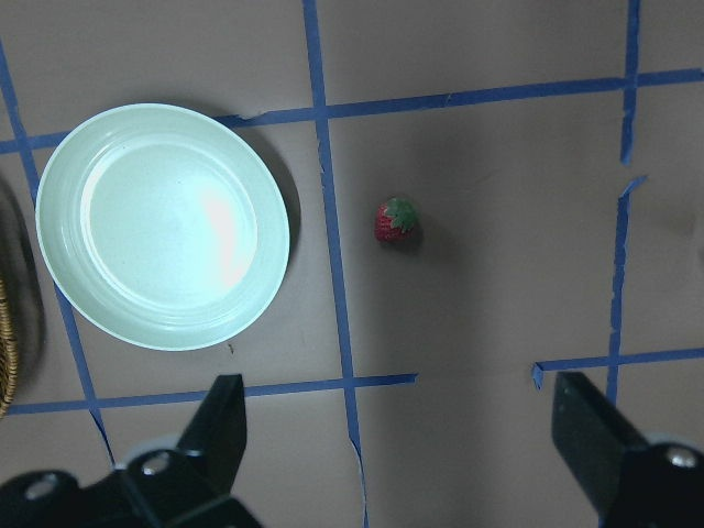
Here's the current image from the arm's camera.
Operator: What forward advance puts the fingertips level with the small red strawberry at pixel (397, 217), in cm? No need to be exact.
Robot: 24 centimeters
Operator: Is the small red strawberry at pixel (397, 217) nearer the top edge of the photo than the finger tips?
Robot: yes
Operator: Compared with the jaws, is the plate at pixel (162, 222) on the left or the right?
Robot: left
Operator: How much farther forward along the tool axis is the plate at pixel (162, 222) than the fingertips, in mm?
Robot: 262 millimeters
